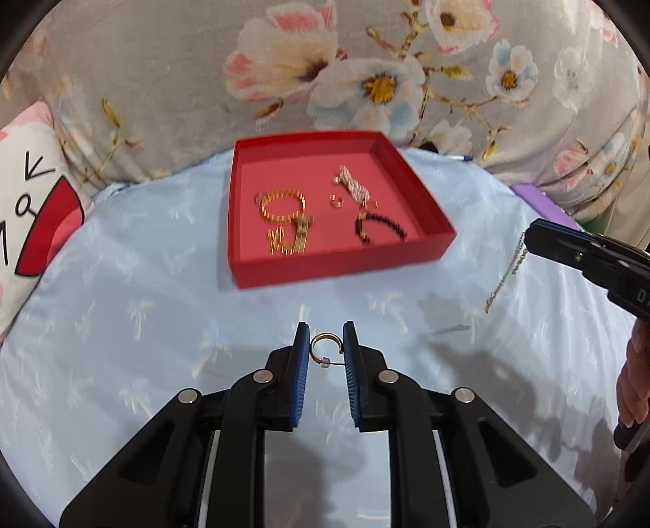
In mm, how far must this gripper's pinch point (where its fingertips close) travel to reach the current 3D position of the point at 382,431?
108

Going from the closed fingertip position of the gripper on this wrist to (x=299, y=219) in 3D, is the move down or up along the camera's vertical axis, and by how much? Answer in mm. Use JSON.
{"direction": "up", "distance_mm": 87}

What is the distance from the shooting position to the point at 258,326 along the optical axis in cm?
21.6

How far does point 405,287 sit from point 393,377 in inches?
7.68

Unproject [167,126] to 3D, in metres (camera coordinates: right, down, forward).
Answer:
(-0.273, -0.236, 0.319)

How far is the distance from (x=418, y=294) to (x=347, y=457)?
6.93 inches

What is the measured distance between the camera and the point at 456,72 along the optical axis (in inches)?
12.60

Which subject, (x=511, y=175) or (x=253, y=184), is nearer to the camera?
(x=253, y=184)

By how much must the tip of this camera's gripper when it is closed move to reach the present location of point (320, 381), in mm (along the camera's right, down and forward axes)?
(-3, 61, 55)

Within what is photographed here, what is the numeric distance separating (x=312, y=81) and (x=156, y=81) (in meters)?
0.260

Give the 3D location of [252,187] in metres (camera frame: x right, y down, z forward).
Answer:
(-0.106, -0.109, 0.339)

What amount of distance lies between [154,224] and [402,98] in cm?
46.7

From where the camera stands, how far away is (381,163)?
0.394 metres

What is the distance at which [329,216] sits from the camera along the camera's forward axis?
12.38 inches

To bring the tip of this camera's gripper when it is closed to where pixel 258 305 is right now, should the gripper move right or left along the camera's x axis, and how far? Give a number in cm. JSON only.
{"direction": "left", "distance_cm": 6.4}

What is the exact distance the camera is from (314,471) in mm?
133

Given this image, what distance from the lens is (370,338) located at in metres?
0.215

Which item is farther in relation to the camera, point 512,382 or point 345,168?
point 345,168

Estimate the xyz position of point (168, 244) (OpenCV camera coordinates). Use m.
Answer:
(-0.197, -0.023, 0.268)

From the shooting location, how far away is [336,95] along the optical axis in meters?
0.360

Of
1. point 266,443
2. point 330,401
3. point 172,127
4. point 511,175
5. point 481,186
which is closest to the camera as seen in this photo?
point 266,443

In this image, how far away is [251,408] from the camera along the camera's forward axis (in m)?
0.062

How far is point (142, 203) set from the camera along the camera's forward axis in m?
0.310

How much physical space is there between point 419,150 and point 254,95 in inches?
13.62

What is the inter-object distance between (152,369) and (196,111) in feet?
1.263

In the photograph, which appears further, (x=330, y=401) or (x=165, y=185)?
(x=165, y=185)

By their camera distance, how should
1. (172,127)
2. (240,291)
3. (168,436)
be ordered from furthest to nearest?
(172,127)
(240,291)
(168,436)
